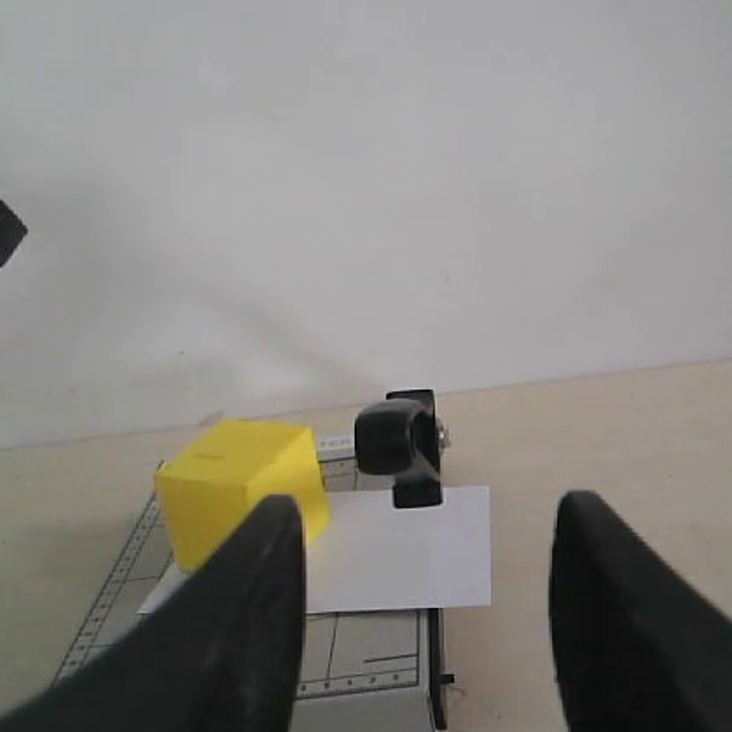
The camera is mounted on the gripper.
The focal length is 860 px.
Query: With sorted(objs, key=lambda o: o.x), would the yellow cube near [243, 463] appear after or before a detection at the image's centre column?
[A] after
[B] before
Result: B
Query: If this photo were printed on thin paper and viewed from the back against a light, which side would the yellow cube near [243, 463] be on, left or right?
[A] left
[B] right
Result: B
